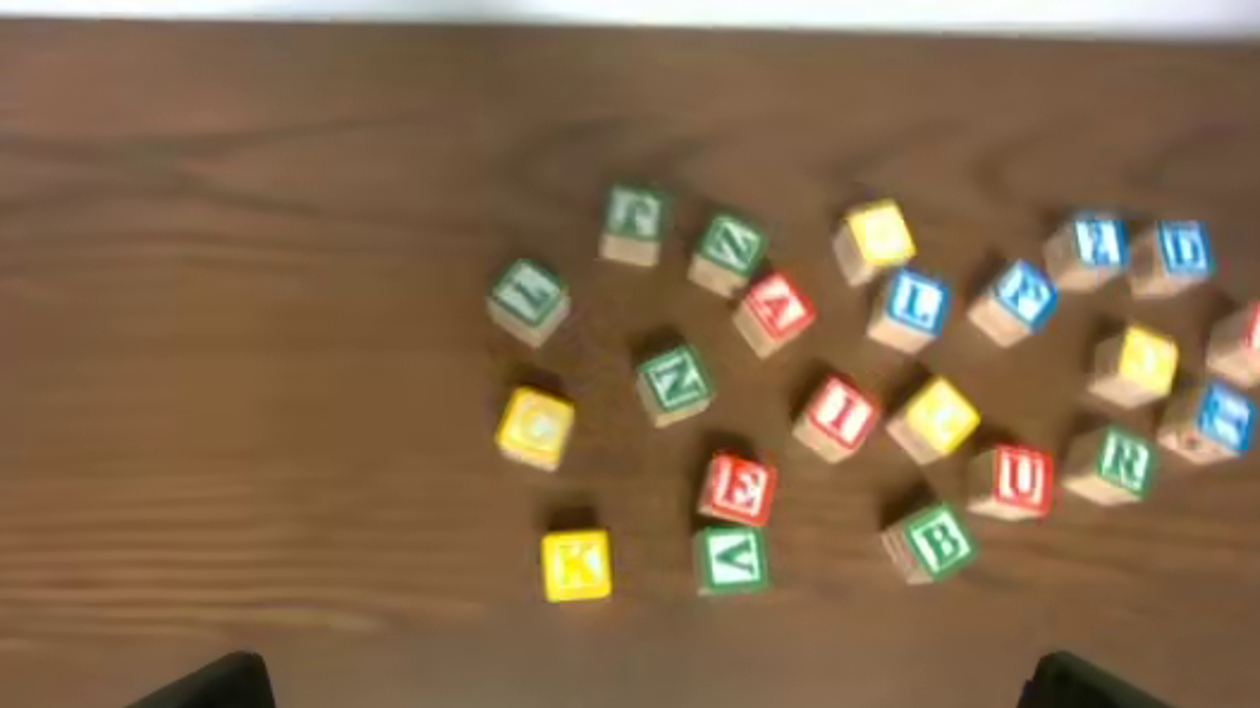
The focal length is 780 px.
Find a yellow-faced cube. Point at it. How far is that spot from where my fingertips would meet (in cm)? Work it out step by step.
Where the fingertips would meet: pixel (634, 696), depth ≈ 9.5 cm
Yellow-faced cube: pixel (933, 419), depth ≈ 40.3 cm
Forward = object depth − fingertip depth = 40.3 − 9.5 = 30.8 cm
Right of the fingertips ≈ 15.2 cm
Down from the fingertips ≈ -3.5 cm
Distance = √(forward² + right² + down²) = √(30.8² + 15.2² + (-3.5)²) = 34.5 cm
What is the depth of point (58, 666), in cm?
36.6
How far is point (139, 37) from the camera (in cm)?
44.8
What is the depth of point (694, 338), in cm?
43.3
